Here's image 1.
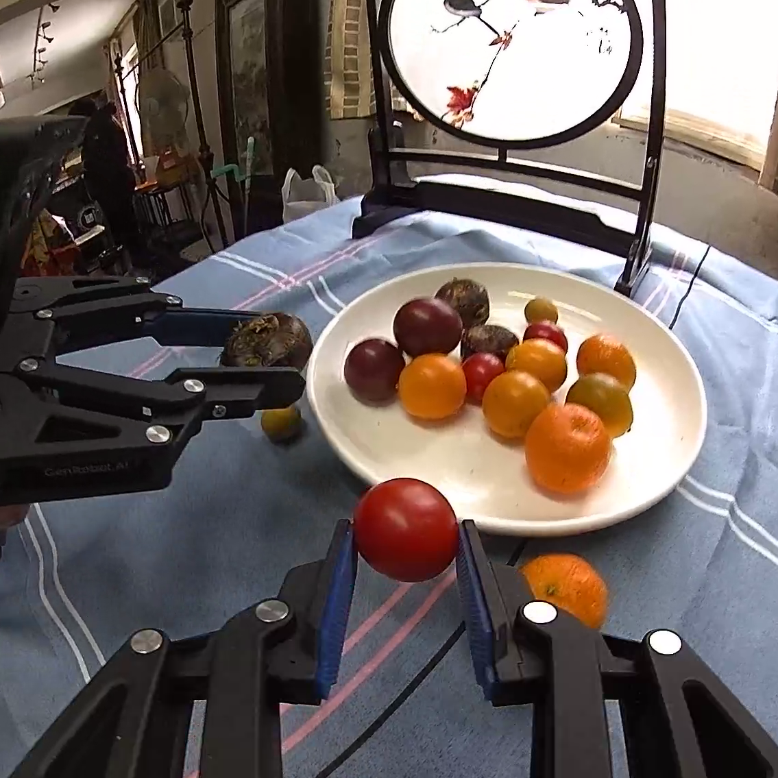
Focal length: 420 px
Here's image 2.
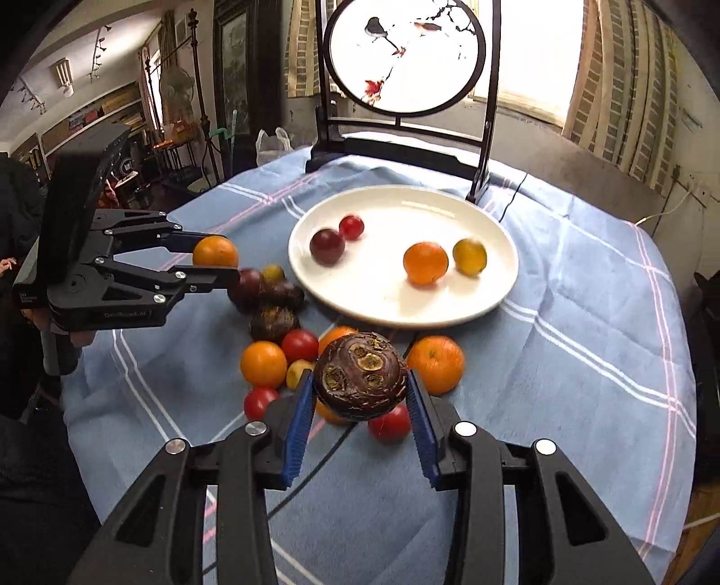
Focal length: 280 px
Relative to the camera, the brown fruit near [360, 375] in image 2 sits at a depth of 4.2 in.
